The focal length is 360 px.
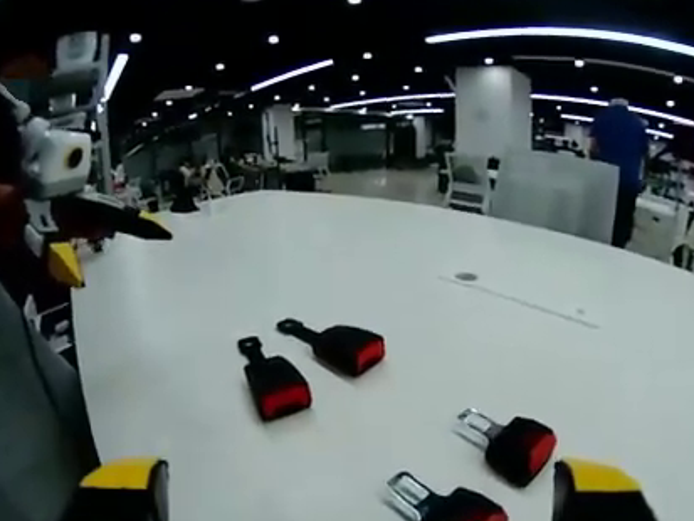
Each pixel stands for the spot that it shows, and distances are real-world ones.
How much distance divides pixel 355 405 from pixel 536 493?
18.0 cm

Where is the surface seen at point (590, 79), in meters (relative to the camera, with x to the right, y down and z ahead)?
(4.021, -3.207, 4.322)

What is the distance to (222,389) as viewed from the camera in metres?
0.33

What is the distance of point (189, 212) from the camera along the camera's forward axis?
4.843 feet

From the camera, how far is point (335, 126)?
20.307 ft

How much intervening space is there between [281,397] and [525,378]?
0.823 feet

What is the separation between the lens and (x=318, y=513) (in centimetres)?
19.6

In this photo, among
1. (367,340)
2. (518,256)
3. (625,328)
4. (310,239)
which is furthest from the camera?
(310,239)

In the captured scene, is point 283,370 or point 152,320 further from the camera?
point 152,320

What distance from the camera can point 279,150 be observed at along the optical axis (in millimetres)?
6247

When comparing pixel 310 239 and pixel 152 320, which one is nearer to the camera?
pixel 152 320

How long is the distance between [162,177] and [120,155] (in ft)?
3.48

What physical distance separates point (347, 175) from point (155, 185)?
3443 millimetres

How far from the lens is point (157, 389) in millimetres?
326

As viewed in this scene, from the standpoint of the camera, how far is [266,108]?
617.5cm

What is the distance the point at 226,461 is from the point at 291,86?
689.6 centimetres

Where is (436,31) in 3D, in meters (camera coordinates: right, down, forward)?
(1.211, -3.232, 4.059)

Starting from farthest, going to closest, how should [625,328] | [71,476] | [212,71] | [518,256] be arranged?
1. [212,71]
2. [518,256]
3. [625,328]
4. [71,476]

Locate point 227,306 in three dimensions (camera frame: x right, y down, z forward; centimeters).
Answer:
(-18.4, 6.8, 52.2)

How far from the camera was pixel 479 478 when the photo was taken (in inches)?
8.49

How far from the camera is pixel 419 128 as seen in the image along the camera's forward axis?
5.91 metres

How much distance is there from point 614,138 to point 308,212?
1.95 m

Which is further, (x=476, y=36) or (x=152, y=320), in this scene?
(x=476, y=36)
